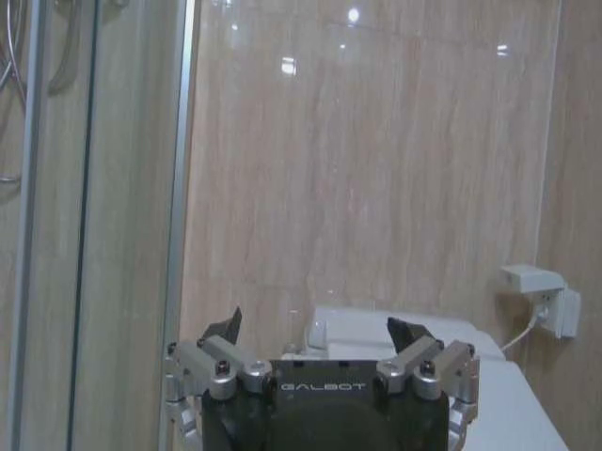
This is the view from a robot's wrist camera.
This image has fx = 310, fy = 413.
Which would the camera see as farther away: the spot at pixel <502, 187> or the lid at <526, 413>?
spot at pixel <502, 187>
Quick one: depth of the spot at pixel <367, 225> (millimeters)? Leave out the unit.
907
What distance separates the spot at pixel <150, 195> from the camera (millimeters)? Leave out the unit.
771
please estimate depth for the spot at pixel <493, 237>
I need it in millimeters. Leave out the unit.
932
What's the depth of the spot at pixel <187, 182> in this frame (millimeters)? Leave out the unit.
875
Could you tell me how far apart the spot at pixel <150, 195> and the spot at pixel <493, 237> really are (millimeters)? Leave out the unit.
987
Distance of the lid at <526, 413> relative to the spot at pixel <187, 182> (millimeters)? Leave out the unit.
863
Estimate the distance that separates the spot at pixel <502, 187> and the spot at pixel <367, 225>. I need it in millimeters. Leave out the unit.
432
